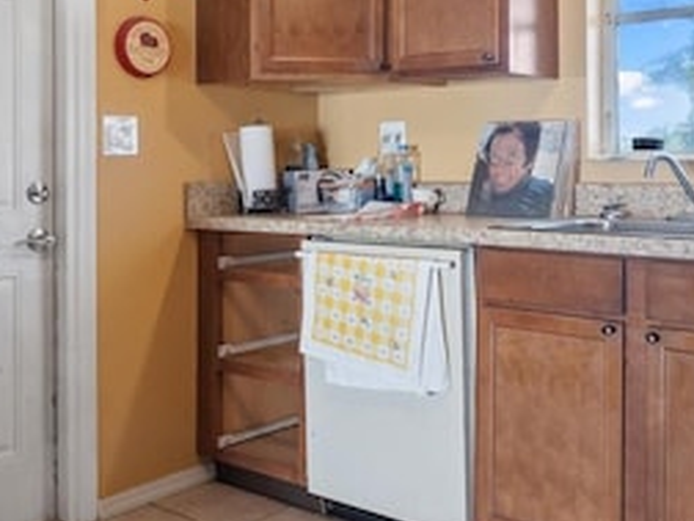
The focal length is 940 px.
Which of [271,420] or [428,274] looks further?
[271,420]

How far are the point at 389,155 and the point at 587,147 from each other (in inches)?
29.5

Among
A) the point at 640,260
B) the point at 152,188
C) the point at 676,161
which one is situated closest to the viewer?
the point at 640,260

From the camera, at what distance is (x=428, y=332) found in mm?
2534

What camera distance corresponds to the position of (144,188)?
316 cm

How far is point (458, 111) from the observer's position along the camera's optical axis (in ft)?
10.5

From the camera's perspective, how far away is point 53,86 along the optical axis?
2.97 metres

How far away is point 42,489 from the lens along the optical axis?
3.06 metres

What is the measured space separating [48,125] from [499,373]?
158 centimetres

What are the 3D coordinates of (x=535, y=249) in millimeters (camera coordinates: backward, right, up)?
(-2358, 482, 30)

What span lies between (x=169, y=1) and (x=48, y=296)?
1053mm

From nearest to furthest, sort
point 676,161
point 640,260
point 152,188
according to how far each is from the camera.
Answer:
point 640,260 → point 676,161 → point 152,188

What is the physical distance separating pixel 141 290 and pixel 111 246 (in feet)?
0.63

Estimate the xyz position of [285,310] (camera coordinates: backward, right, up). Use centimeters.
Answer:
(-344, -21, -17)

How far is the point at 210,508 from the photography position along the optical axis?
3.16 m

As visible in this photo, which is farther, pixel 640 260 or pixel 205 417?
pixel 205 417

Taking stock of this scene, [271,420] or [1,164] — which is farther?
[271,420]

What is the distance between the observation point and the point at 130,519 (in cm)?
309

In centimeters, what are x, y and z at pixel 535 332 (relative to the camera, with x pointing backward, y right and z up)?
(-238, 49, -18)

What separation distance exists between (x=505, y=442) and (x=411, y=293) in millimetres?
462

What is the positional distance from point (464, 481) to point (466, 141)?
118cm

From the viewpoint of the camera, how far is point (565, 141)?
293 centimetres

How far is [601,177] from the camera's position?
2879mm
